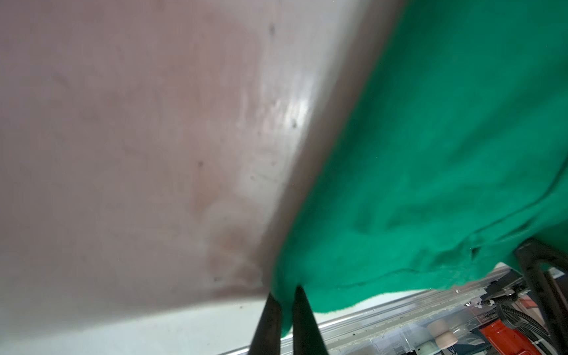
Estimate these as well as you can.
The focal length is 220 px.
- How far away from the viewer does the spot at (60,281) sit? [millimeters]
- about 54 millimeters
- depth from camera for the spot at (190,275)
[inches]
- about 2.7 inches
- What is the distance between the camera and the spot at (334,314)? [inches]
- about 6.0 inches
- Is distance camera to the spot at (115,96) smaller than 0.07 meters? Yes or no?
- yes
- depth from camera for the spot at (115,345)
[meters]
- about 0.085 meters
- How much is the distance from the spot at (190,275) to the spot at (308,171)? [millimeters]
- about 48 millimeters
